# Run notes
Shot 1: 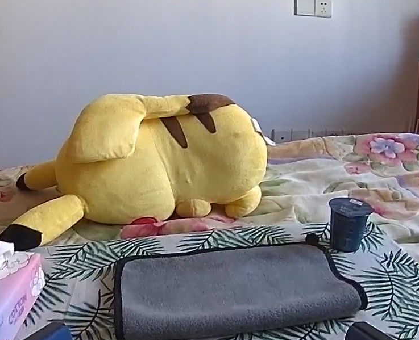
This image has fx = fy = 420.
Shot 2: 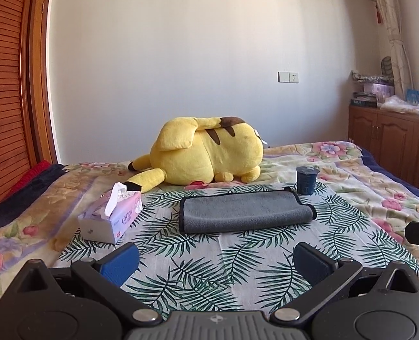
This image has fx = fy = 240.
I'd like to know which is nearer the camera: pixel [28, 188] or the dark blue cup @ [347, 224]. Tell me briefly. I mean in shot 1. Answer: The dark blue cup @ [347, 224], by the look of it.
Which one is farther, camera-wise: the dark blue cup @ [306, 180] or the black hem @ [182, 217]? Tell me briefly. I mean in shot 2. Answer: My answer is the dark blue cup.
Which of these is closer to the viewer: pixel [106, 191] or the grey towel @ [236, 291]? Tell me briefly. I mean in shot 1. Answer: Pretty sure it's the grey towel @ [236, 291].
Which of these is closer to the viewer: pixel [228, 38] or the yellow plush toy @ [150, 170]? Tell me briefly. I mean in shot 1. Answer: The yellow plush toy @ [150, 170] is closer.
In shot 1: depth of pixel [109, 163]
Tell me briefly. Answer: It's roughly 68.1 centimetres from the lens.
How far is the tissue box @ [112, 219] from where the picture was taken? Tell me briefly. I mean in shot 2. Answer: 42.9 centimetres or so.
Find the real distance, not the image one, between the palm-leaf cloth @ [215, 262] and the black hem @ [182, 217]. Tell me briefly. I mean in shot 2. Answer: roughly 14.8 centimetres
